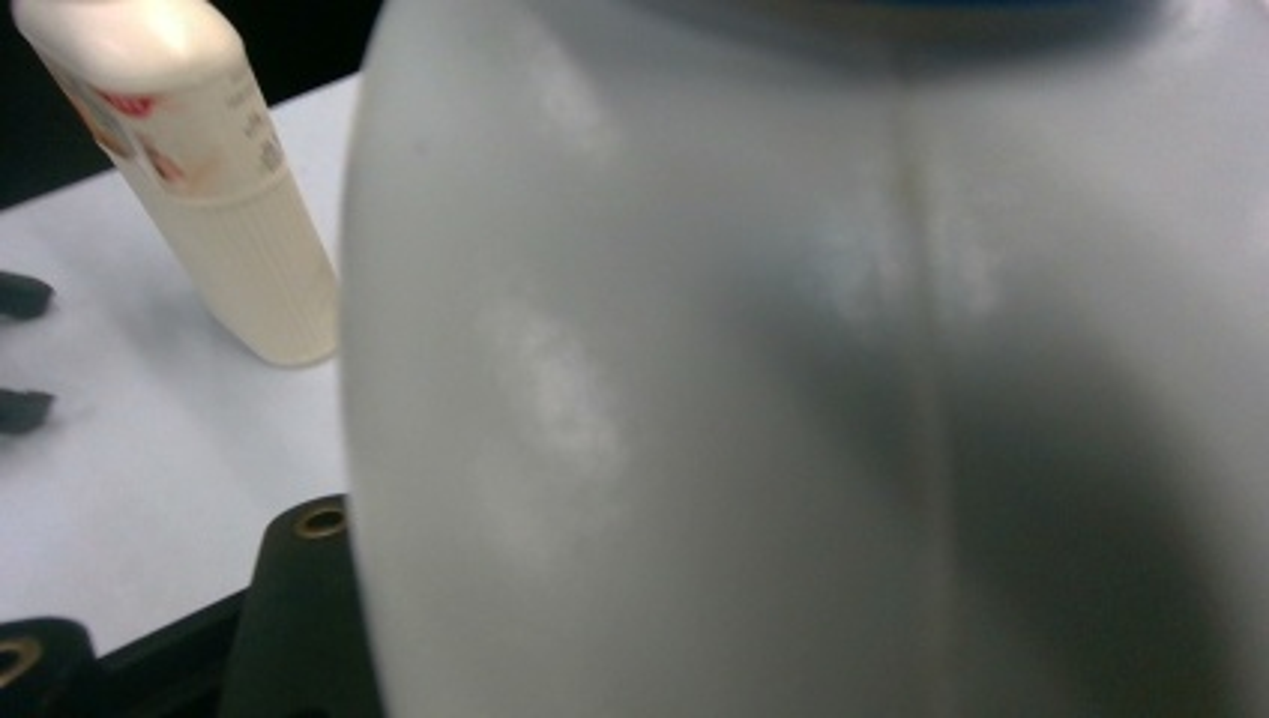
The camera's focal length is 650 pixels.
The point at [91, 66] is 16.7 centimeters above the table.
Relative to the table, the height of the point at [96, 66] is 16.7 centimeters.
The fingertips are 20.1 centimeters off the table.
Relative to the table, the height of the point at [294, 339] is 2.2 centimeters.
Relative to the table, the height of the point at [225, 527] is 0.0 centimeters.
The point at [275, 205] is 10.2 centimeters above the table.
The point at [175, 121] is 15.0 centimeters above the table.
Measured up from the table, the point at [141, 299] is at 0.0 centimeters.
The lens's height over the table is 29.3 centimeters.
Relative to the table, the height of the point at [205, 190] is 12.0 centimeters.
